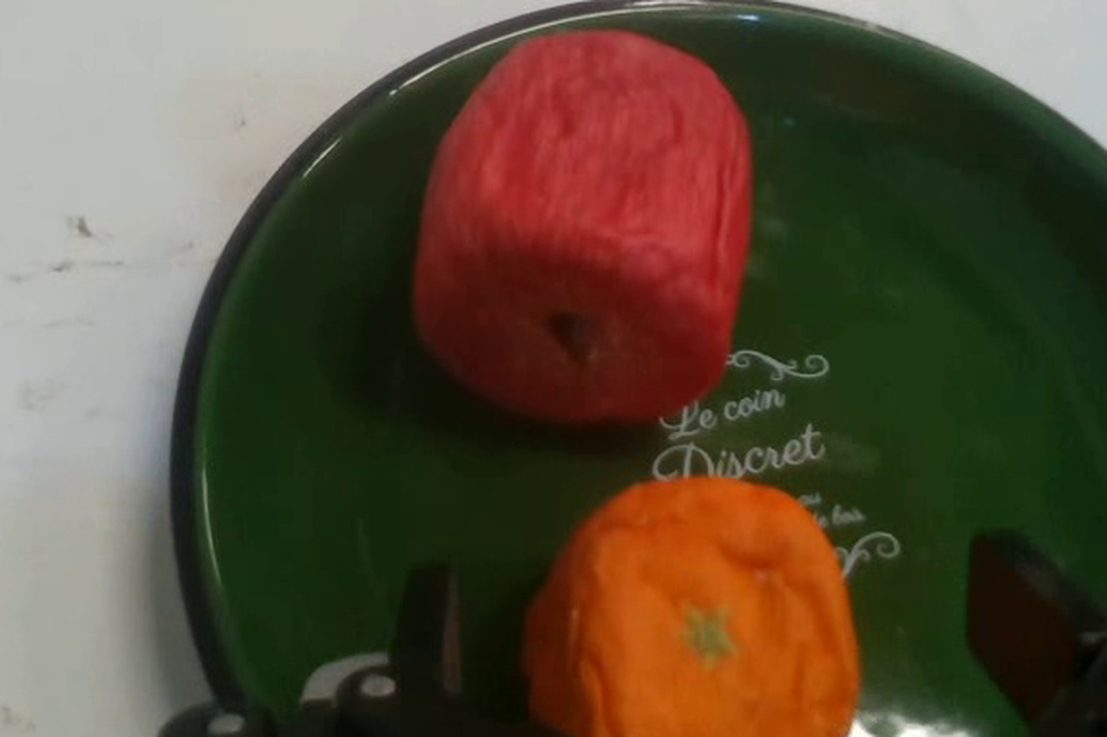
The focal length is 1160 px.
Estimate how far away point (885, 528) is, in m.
0.250
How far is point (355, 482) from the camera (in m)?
0.243
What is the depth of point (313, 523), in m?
0.234
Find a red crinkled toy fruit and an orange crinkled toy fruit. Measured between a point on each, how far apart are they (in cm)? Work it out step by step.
Red crinkled toy fruit: at (580, 221), depth ≈ 20.6 cm
Orange crinkled toy fruit: at (695, 626), depth ≈ 18.8 cm
Offset across the image ≈ 7.0 cm
Depth offset = 20.6 - 18.8 = 1.8 cm
Straight-line distance = sqrt(offset across the image^2 + depth offset^2) = sqrt(7.0^2 + 1.8^2) = 7.2 cm
